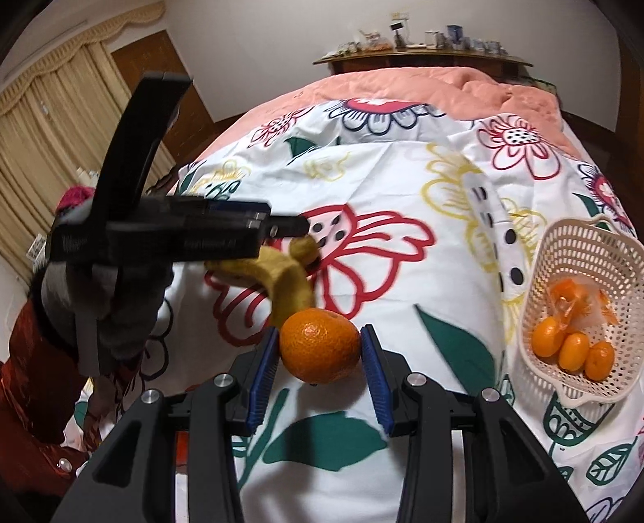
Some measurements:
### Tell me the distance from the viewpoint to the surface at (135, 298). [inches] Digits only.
5.2

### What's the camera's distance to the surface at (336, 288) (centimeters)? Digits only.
18.4

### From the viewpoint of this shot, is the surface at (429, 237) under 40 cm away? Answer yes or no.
yes

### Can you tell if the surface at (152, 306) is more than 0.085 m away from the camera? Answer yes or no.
yes

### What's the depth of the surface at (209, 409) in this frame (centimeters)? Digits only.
6.0

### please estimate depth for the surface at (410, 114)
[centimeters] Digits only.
36.5

